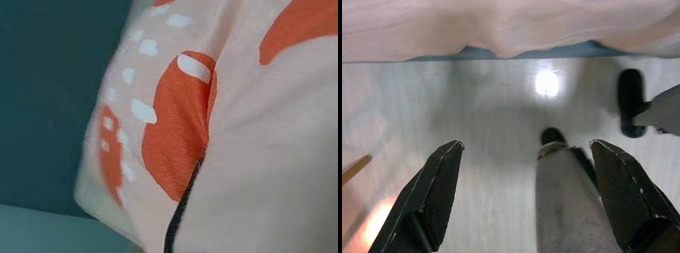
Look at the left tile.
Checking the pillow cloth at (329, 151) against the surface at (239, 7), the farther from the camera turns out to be the surface at (239, 7).
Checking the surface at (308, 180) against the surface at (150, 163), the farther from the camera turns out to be the surface at (150, 163).
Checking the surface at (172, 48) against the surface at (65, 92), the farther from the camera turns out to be the surface at (65, 92).
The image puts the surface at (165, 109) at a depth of 0.11 metres.
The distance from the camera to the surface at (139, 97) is 0.13 metres.
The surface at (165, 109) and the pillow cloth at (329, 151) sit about 0.06 metres from each other.
